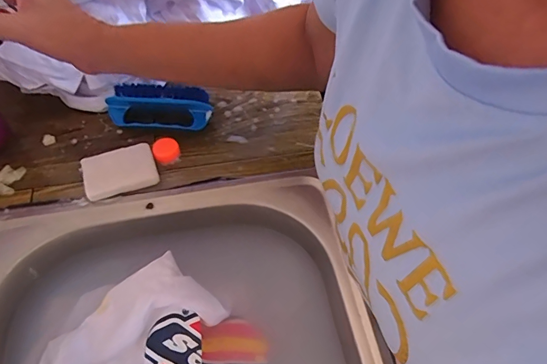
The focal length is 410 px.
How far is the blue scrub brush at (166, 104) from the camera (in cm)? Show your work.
Opposite edges: (105, 102), (212, 109)
True span across the line of sight ~ 13.3 cm
Span in the image = sqrt((212 - 105)**2 + (109 - 102)**2) = 107 px
Distance = focal length * true span / span in the image = 410 * 13.3 / 107 = 51.0 cm
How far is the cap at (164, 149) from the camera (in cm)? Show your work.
Opposite edges: (152, 150), (180, 150)
True span across the line of sight ~ 3.4 cm
Span in the image = 180 - 152 = 28 px
Distance = focal length * true span / span in the image = 410 * 3.4 / 28 = 49.8 cm
